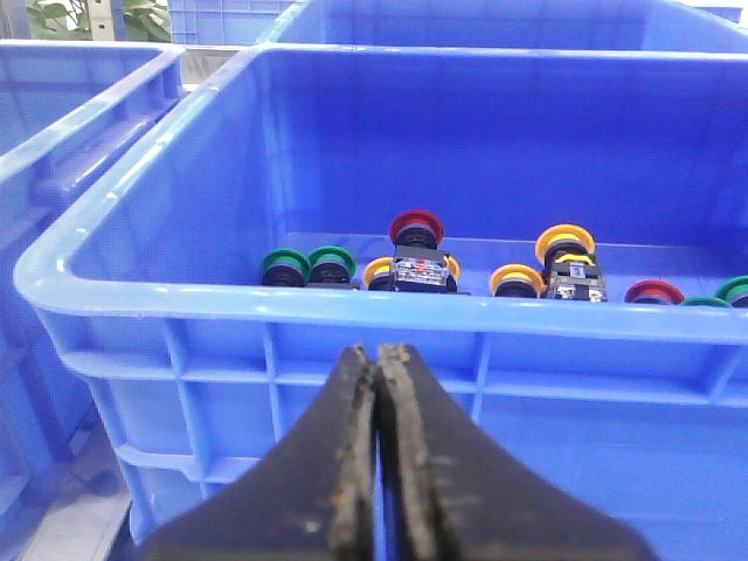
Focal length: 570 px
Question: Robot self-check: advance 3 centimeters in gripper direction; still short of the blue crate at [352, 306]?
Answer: yes

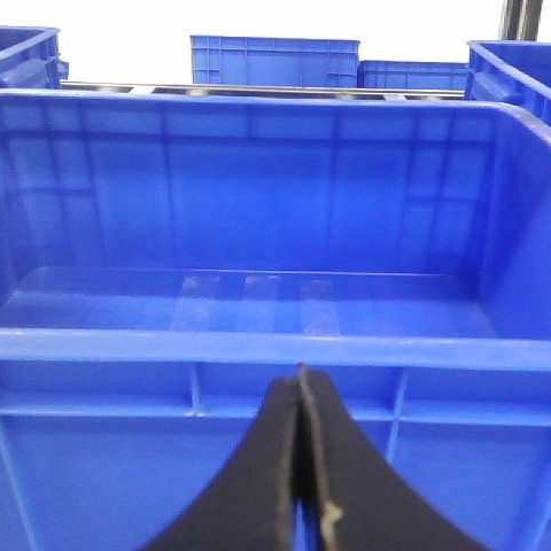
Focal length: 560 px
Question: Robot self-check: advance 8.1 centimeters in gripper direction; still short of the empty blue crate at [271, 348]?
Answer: no

